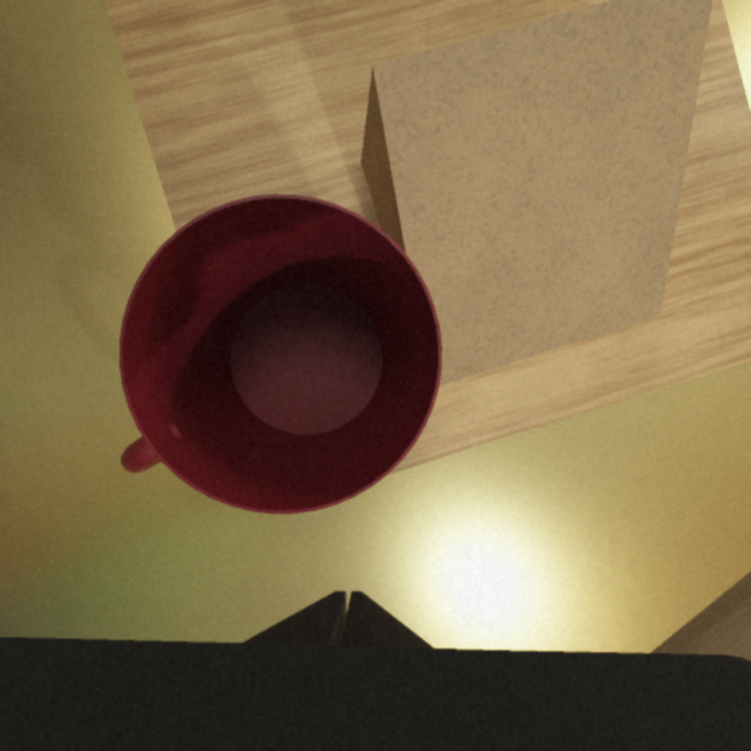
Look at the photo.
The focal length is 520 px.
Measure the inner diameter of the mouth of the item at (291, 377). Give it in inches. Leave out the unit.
3.8

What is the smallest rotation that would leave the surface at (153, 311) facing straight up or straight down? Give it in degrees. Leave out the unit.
89

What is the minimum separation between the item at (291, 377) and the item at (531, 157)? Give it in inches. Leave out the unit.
0.6

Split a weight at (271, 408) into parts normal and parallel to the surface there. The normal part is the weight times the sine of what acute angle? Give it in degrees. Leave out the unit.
90

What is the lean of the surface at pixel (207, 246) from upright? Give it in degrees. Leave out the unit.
2

